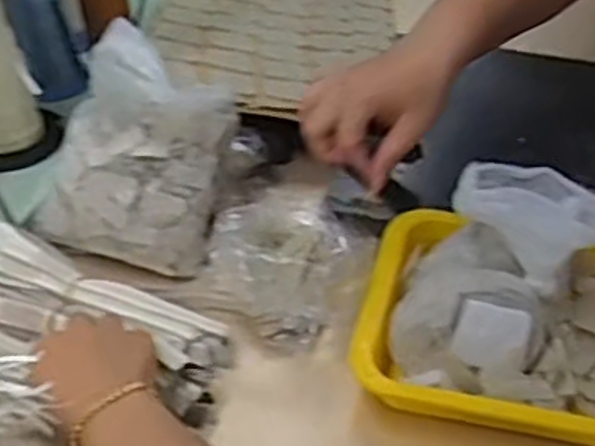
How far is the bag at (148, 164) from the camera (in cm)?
71.5
